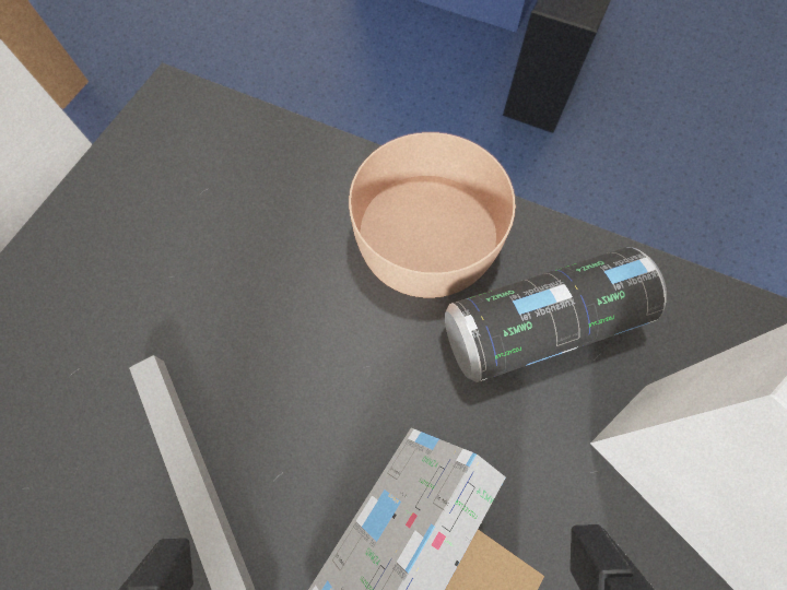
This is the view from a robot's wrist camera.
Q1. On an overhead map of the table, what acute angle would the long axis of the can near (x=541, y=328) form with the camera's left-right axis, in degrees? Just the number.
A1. 19

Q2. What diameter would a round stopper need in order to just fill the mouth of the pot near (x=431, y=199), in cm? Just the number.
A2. 10.9

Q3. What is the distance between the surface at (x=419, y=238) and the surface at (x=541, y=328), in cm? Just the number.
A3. 12.1

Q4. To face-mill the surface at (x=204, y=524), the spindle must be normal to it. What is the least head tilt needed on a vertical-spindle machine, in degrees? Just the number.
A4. 0

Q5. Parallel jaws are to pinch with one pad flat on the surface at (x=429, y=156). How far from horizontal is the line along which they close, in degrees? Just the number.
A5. 4

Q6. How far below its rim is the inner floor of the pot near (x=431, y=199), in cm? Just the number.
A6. 4.6

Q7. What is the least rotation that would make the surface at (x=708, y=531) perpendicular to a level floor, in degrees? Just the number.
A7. 0

